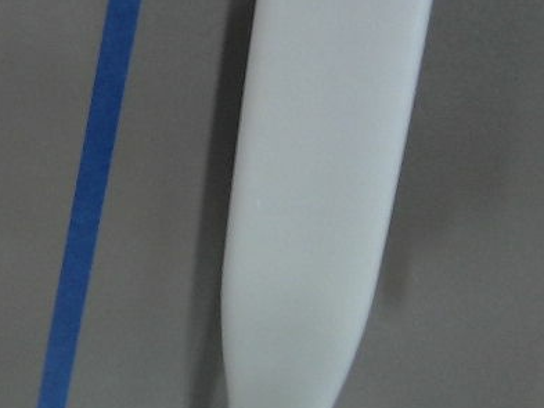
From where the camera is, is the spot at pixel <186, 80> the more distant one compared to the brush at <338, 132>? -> yes
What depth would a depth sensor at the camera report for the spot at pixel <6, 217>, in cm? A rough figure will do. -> 21
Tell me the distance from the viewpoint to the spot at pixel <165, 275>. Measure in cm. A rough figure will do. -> 21
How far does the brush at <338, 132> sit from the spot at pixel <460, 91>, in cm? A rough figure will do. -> 6
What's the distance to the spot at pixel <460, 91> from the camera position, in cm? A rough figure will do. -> 20
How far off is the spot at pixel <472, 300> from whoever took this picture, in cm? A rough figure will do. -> 22
